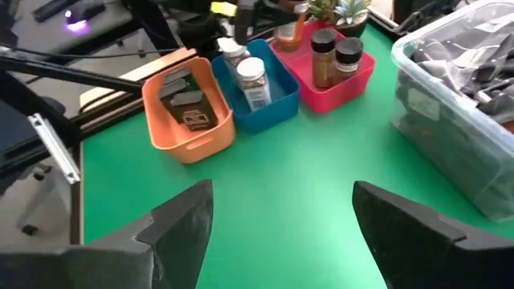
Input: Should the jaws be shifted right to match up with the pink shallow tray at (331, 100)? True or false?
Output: true
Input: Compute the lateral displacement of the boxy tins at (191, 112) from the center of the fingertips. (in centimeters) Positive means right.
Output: -13.8
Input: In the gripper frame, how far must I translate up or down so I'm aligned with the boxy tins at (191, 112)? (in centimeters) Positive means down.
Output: 5.6
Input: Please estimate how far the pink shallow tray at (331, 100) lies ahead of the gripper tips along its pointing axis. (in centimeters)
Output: 37.2
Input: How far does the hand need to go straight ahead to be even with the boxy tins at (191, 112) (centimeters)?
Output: 38.0
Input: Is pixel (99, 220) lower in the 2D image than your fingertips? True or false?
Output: true
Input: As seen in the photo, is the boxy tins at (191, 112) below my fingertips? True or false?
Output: false
